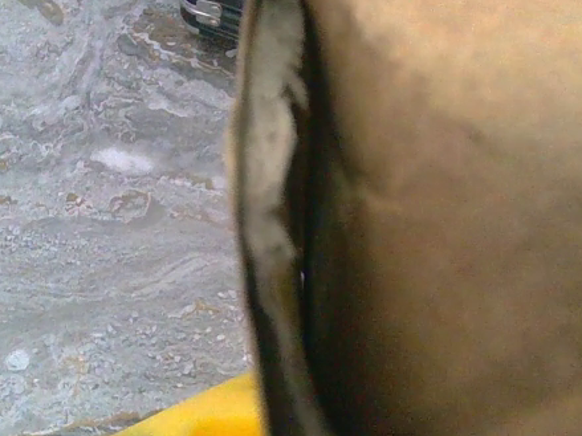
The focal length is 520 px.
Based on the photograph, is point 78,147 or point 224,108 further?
point 224,108

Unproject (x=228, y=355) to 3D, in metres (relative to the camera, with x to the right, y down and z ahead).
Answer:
(-0.033, 0.074, 0.283)

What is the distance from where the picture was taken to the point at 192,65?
0.312 meters

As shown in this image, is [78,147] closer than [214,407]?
No

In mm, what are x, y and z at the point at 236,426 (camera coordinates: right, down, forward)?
(-7, 28, 73)

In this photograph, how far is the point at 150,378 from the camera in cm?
27.4

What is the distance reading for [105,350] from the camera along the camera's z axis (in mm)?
272

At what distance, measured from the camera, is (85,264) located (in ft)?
0.912

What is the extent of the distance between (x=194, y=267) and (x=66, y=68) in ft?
0.444

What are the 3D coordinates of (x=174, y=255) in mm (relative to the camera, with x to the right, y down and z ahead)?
(-64, 20, 288)

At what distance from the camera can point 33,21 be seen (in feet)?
0.977

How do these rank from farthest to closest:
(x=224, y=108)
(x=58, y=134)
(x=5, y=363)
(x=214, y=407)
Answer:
(x=224, y=108)
(x=58, y=134)
(x=5, y=363)
(x=214, y=407)

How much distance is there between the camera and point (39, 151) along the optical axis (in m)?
0.284

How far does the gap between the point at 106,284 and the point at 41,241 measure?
0.040 metres

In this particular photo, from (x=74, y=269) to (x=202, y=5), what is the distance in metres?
0.155

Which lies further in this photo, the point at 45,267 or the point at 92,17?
the point at 92,17

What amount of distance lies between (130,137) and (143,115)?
1.5 cm

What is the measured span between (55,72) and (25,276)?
11.5 centimetres

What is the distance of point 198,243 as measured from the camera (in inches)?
11.50

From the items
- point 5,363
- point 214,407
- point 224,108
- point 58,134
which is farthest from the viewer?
point 224,108

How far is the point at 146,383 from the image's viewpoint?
10.74 inches

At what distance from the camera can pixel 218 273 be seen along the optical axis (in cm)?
29.1

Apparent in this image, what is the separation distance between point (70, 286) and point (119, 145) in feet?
0.266
